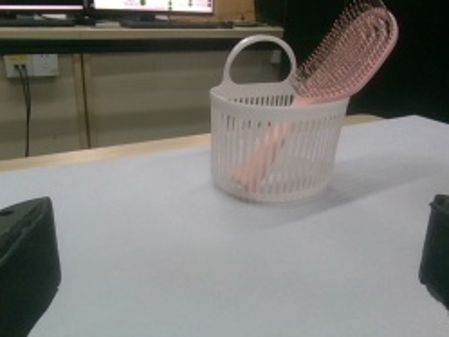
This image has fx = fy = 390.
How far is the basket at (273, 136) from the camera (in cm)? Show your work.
True size ≈ 11.6 cm
Opposite edges: (211, 118), (341, 118)
Size in pixels = 341 - 211 = 130 px
Distance from the camera = focal length · true size / size in pixels = 390 · 11.6 / 130 = 34.8 cm
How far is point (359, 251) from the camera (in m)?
0.300
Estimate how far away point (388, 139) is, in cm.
55.3
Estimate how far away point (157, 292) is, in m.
0.249
